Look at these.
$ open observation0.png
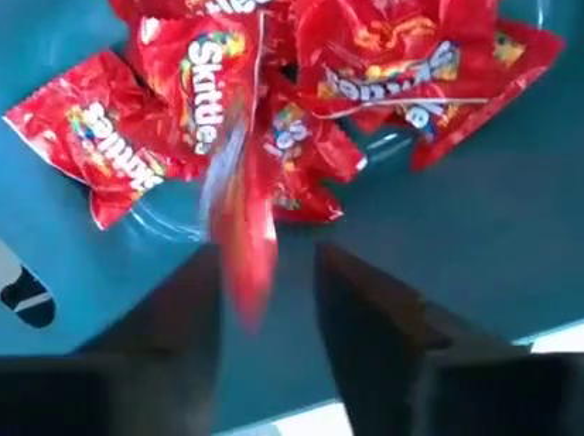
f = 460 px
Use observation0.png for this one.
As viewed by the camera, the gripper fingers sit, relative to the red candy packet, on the right.
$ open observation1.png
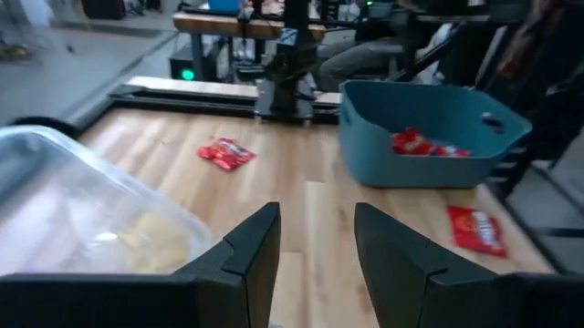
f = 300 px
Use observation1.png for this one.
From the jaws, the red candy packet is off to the right as seen in the photo.
